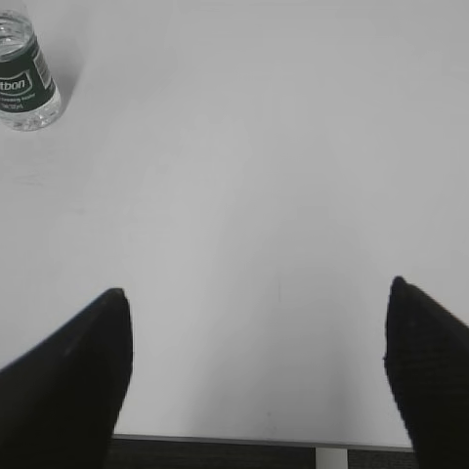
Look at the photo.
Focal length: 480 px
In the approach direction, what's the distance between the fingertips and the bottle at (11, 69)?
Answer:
~0.300 m
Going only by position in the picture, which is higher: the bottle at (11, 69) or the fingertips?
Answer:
the bottle at (11, 69)
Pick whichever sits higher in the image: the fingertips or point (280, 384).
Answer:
the fingertips
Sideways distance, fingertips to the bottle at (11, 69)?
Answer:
left by 0.190 m
